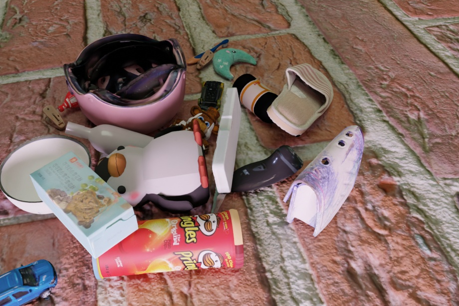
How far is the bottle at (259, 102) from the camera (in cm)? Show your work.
Edge pixels: (232, 86), (279, 124)
Physical size across the view ≈ 12.2 cm
Apparent size = √((279 - 232)² + (124 - 86)²) = 60 px
Focal length ≈ 460 px
Distance from the camera = focal length × physical size / apparent size = 460 × 12.2 / 60 = 93.5 cm
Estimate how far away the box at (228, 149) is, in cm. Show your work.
Edge pixels: (233, 87), (217, 211)
Physical size across the view ≈ 21.6 cm
Apparent size = √((233 - 217)² + (211 - 87)²) = 125 px
Distance from the camera = focal length × physical size / apparent size = 460 × 21.6 / 125 = 79.5 cm
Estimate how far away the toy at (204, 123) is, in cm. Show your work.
Edge pixels: (172, 124), (207, 150)
Physical size across the view ≈ 8.3 cm
Apparent size = √((207 - 172)² + (150 - 124)²) = 44 px
Distance from the camera = focal length × physical size / apparent size = 460 × 8.3 / 44 = 86.8 cm
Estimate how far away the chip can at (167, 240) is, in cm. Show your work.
Edge pixels: (92, 259), (243, 246)
Physical size across the view ≈ 22.6 cm
Apparent size = √((243 - 92)² + (259 - 246)²) = 152 px
Distance from the camera = focal length × physical size / apparent size = 460 × 22.6 / 152 = 68.4 cm
